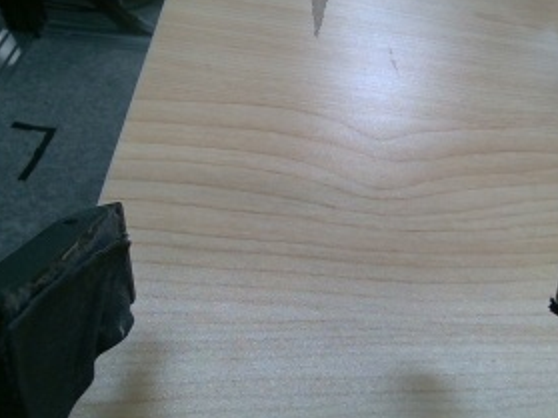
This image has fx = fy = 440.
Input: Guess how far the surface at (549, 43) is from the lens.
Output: Estimated at 23.0 centimetres.
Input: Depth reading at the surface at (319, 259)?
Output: About 12.8 centimetres from the camera.
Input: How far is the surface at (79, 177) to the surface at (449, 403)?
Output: 86.5 centimetres or so.
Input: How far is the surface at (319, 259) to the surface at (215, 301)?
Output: I'd say 3.3 centimetres.
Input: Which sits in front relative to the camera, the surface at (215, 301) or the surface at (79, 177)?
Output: It looks like the surface at (215, 301) is nearer.
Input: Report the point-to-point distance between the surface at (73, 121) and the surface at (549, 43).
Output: ~91.4 centimetres
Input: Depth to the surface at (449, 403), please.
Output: It's 10.7 centimetres away.
